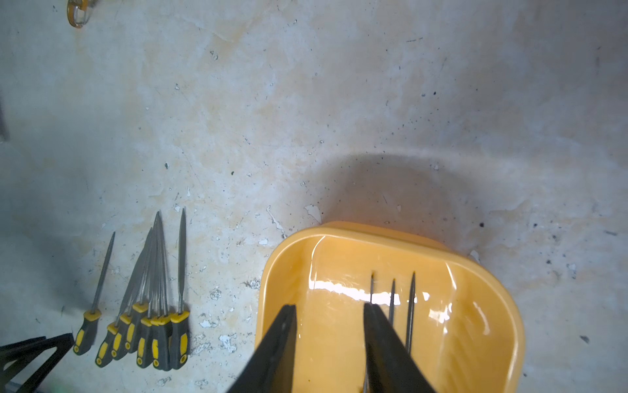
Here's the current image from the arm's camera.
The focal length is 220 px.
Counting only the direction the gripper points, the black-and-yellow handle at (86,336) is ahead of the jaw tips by 119 millimeters.
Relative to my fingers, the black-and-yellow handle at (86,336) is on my left.
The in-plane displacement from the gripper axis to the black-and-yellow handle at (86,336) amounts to 322 millimeters left and 206 millimeters down.
